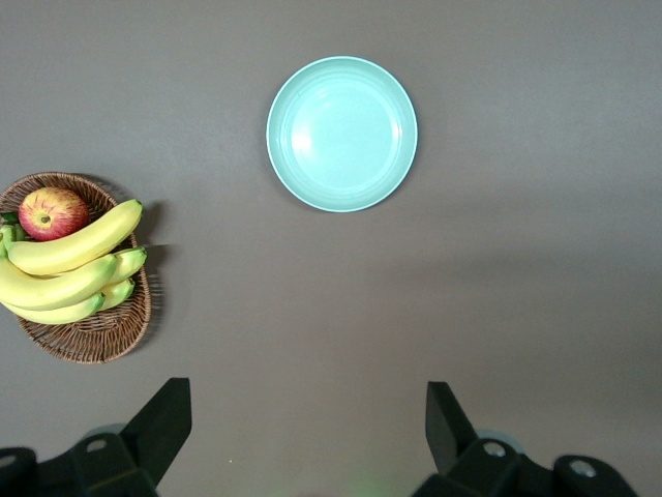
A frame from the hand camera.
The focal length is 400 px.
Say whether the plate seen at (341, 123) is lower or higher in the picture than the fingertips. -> higher
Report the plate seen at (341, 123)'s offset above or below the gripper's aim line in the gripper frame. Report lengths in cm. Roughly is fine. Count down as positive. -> -20
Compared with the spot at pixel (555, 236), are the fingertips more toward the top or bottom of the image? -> bottom
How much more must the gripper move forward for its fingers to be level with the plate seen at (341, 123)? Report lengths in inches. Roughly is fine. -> 16
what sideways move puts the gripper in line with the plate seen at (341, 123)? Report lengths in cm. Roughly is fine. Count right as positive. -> 2
